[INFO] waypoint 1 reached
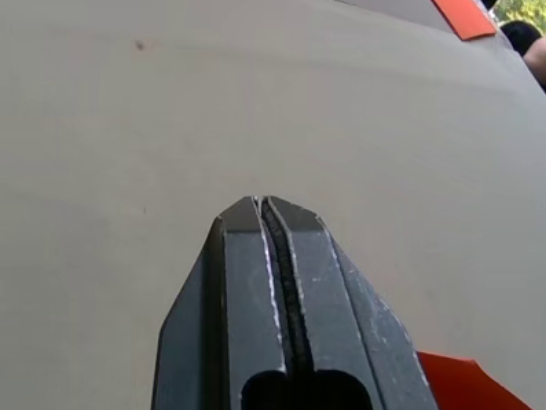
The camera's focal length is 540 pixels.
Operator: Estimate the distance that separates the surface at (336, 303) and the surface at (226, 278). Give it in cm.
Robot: 1.4cm
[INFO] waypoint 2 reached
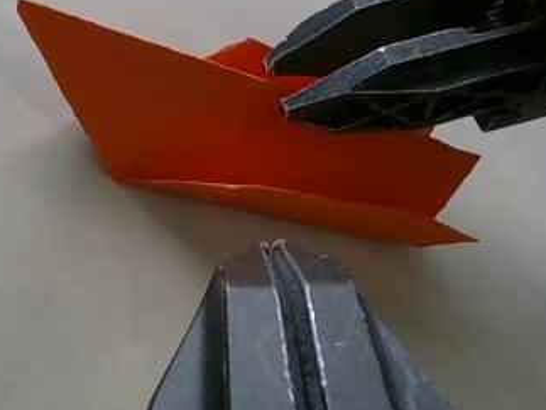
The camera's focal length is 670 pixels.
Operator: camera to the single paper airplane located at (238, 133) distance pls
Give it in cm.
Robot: The camera is 19.6cm from the single paper airplane located at (238, 133).
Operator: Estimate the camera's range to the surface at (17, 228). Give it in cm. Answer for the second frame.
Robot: Approximately 17.1cm.
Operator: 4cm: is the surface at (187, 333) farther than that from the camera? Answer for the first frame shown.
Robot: yes
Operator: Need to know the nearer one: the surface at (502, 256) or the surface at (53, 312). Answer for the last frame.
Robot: Should be the surface at (53, 312).
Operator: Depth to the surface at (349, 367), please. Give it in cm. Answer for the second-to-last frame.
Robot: 6.3cm from the camera.
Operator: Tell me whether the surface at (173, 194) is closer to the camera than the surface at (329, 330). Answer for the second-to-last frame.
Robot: no
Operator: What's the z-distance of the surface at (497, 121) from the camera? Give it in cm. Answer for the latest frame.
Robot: Approximately 20.8cm.
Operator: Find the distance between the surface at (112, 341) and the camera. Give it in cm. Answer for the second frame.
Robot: It's 16.5cm away.
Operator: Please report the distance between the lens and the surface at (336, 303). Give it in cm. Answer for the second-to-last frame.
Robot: I'd estimate 7.0cm.
